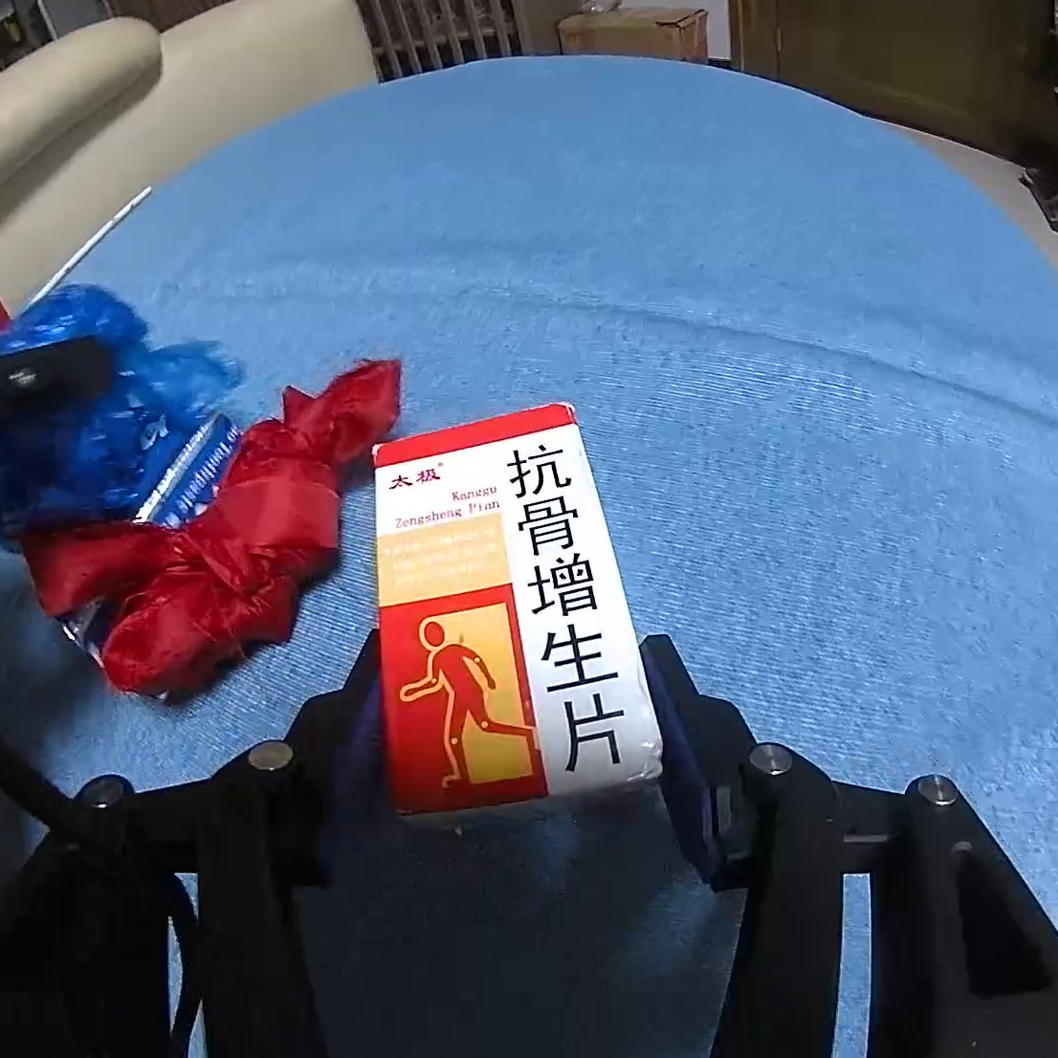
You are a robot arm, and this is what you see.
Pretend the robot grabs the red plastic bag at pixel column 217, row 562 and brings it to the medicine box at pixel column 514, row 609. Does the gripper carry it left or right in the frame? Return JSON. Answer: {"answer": "right"}
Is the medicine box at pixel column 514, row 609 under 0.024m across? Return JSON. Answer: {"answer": false}
